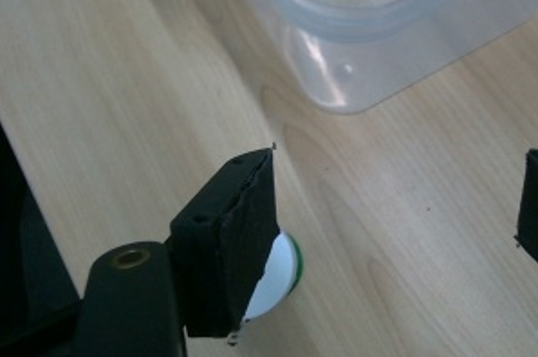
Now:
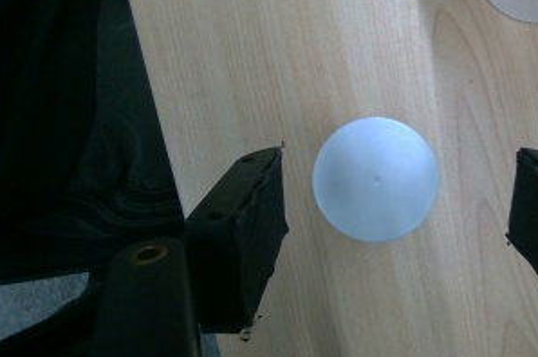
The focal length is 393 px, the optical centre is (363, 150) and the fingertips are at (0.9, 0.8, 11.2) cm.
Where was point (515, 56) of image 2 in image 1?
[354, 140]
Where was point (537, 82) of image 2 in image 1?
[377, 151]
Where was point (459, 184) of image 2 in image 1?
[347, 254]
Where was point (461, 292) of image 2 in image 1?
[381, 348]
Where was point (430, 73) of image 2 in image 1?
[293, 173]
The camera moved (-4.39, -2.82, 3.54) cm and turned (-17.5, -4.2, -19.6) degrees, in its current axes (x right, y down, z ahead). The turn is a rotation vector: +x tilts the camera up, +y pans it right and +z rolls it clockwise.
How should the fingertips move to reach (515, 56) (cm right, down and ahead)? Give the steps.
Match in image 1: (354, 140)
Lens distortion: small
Without the rotation = (354, 140) rotated by (17.5, 4.2, 19.6) degrees = (408, 20)
Shift in x = 408 - 515 = -107 px
Pixels from centre = 408 - 363 = 45 px
Depth = (focal length * move right - pixels from centre * move ahead) / shift = (393 * (-4.39) - 45 * 3.54) / (-107) = (-1725.27 - 159.3) / (-107) = -1884.57 / (-107) = 17.6 cm
Right of the camera = (x - centre x) * depth / focal length = (515 - 363) * 17.6 / 393 = 6.8 cm
Down from the camera = (y - centre y) * depth / focal length = (56 - 150) * 17.6 / 393 = -4.2 cm
From the fingertips = (right, down, depth) - fingertips = (6.8, -4.2, 17.6) - (0.9, 0.8, 11.2) = (5.9, -5.0, 6.4) cm
Is that point where the fingertips would close? no
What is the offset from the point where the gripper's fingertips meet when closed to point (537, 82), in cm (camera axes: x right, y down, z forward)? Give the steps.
Match in image 1: (377, 151)
Lens distortion: small
Without the rotation = (377, 151) rotated by (17.5, 4.2, 19.6) degrees = (427, 39)
Shift in x = 427 - 537 = -110 px
Pixels from centre = 427 - 363 = 64 px
Depth = (focal length * move right - pixels from centre * move ahead) / shift = (393 * (-4.39) - 64 * 3.54) / (-110) = (-1725.27 - 226.56) / (-110) = -1951.83 / (-110) = 17.7 cm
Right of the camera = (x - centre x) * depth / focal length = (537 - 363) * 17.7 / 393 = 7.8 cm
Down from the camera = (y - centre y) * depth / focal length = (82 - 150) * 17.7 / 393 = -3.1 cm
From the fingertips = (right, down, depth) - fingertips = (7.8, -3.1, 17.7) - (0.9, 0.8, 11.2) = (6.9, -3.9, 6.5) cm
Is that point where the fingertips would close? no
